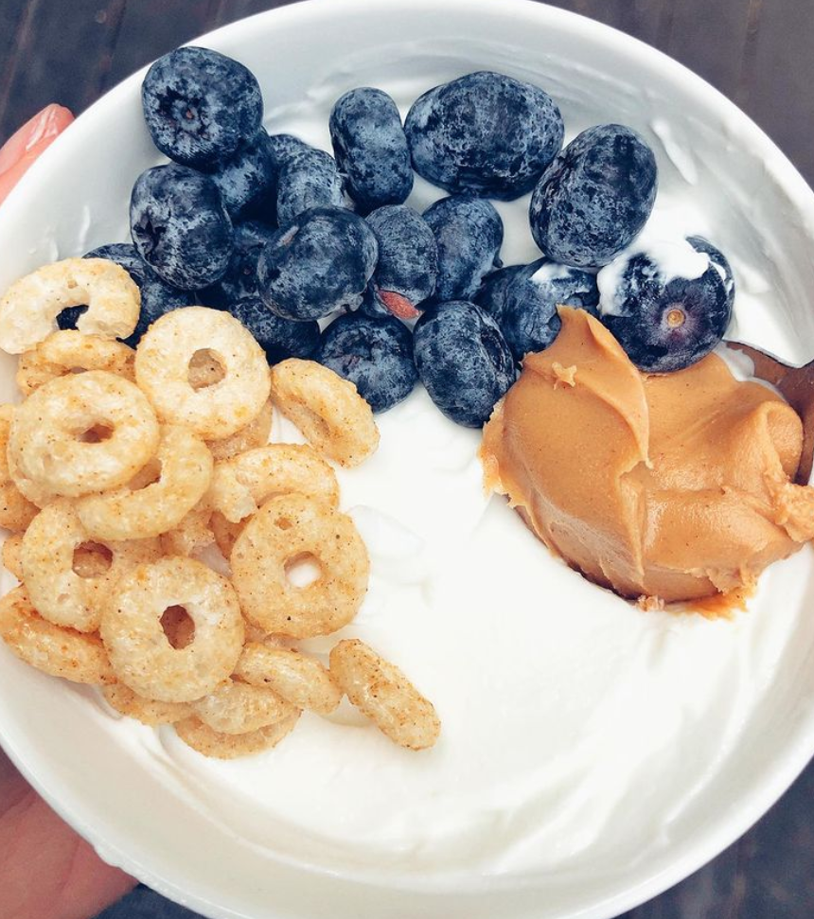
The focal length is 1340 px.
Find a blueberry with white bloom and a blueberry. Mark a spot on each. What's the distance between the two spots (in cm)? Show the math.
Blueberry with white bloom: pixel (667, 302), depth ≈ 16.1 cm
Blueberry: pixel (484, 135), depth ≈ 16.2 cm
Gap across the image ≈ 3.0 cm
Depth gap = 16.2 − 16.1 = 0.1 cm
Distance = √(gap across the image² + depth gap²) = √(3.0² + 0.1²) = 3.0 cm
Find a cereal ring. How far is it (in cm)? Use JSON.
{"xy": [151, 641], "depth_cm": 15.6}
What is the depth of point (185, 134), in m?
0.161
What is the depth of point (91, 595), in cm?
15.8
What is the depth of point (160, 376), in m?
0.159
